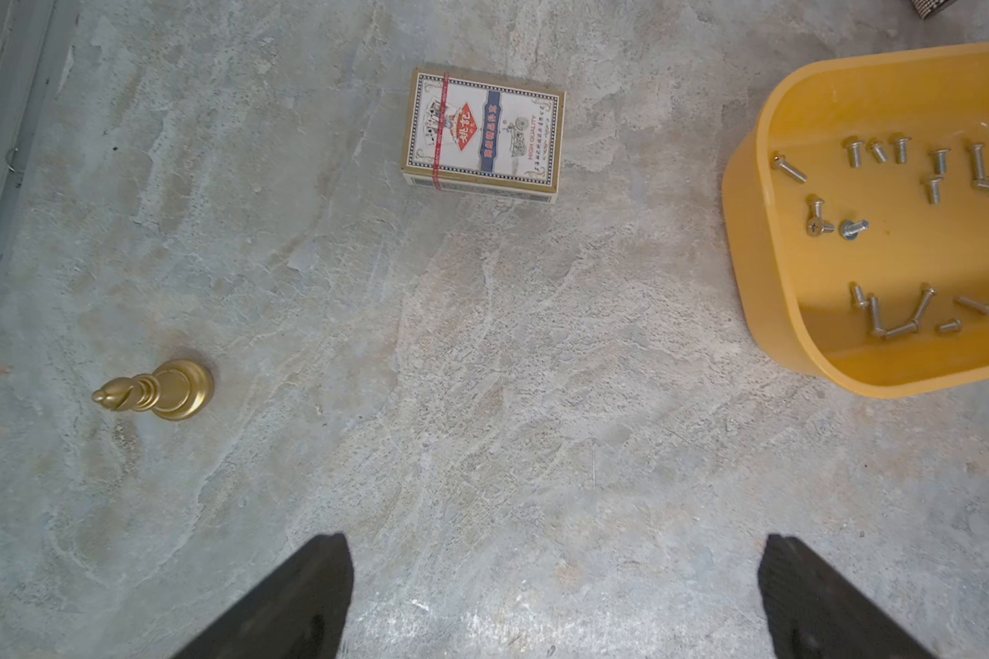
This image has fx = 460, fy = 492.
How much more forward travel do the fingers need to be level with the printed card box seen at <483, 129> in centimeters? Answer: Around 20.6cm
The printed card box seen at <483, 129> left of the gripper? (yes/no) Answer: Yes
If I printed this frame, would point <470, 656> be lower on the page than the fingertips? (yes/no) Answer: Yes
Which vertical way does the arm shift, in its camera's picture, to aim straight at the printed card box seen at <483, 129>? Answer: Up
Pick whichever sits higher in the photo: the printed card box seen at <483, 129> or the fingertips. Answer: The printed card box seen at <483, 129>
